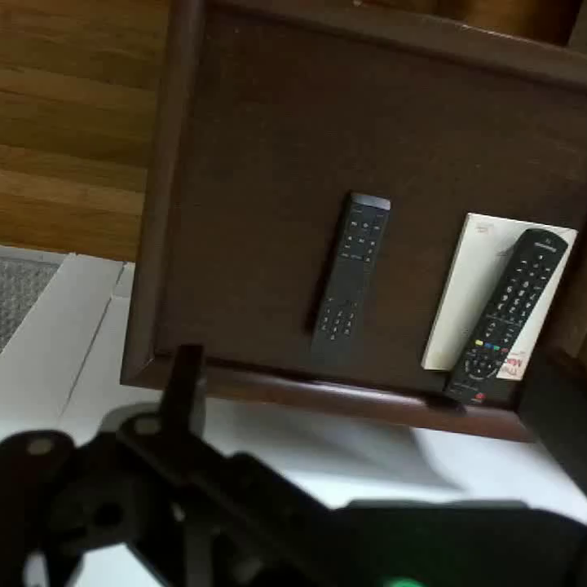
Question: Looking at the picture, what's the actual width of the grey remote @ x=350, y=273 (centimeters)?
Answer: Maybe 4.8 cm.

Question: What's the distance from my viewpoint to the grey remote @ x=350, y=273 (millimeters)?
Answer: Maybe 635 mm.

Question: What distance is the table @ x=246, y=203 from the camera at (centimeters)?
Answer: Approximately 61.8 cm.

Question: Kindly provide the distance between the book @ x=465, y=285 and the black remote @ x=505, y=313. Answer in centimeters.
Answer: Estimated: 5.1 cm.

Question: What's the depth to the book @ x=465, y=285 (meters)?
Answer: 0.662 m from the camera.

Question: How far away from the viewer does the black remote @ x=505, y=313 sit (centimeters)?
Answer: Its depth is about 65.0 cm.

